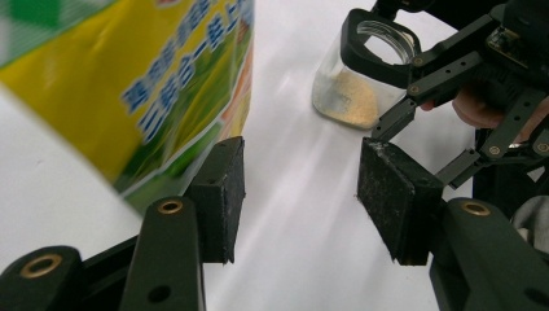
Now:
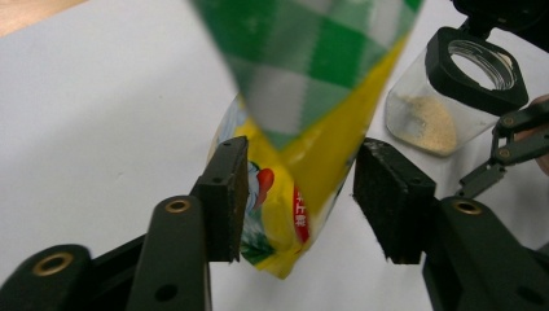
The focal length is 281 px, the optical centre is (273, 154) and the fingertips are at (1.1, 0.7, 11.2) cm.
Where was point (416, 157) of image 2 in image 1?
[341, 131]
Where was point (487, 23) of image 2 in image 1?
[393, 6]
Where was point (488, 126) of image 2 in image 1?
[397, 98]
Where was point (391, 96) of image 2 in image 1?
[319, 76]
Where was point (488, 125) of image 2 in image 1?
[397, 97]
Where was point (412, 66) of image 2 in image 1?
[332, 47]
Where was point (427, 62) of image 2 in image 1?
[342, 43]
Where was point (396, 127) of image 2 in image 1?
[323, 105]
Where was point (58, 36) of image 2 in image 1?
out of view
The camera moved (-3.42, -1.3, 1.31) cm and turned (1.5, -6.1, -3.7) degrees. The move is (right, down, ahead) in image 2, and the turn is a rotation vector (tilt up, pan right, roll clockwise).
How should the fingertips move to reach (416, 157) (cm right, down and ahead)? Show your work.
Match in image 1: (341, 131)
Lens distortion: small
With the camera's turn undone = (341, 131) rotated by (-1.5, 6.1, 3.7) degrees = (375, 143)
Disparity in x = 375 - 416 = -41 px
Pixels from centre = 375 - 273 = 102 px
Depth = (focal length · move right - pixels from centre · move ahead) / disparity = (281 · (-3.42) - 102 · 1.31) / (-41) = (-961.02 - 133.62) / (-41) = -1094.64 / (-41) = 26.7 cm
Right of the camera = (x - centre x) · depth / focal length = (416 - 273) · 26.7 / 281 = 13.6 cm
Down from the camera = (y - centre y) · depth / focal length = (157 - 154) · 26.7 / 281 = 0.3 cm
Offset = (right, down, depth) - fingertips = (13.6, 0.3, 26.7) - (1.1, 0.7, 11.2) = (12.5, -0.4, 15.5) cm
Would the fingertips close on that exact spot? no
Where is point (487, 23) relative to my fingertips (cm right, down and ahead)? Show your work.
Match in image 1: (393, 6)
Lens distortion: small
With the camera's turn undone = (393, 6) rotated by (-1.5, 6.1, 3.7) degrees = (438, 17)
Disparity in x = 438 - 487 = -49 px
Pixels from centre = 438 - 273 = 165 px
Depth = (focal length · move right - pixels from centre · move ahead) / disparity = (281 · (-3.42) - 165 · 1.31) / (-49) = (-961.02 - 216.15) / (-49) = -1177.17 / (-49) = 24.0 cm
Right of the camera ≈ 18.5 cm
Down from the camera ≈ -11.4 cm
Offset = (right, down, depth) - fingertips = (18.5, -11.4, 24.0) - (1.1, 0.7, 11.2) = (17.4, -12.1, 12.8) cm
Would the fingertips close on that exact spot? no
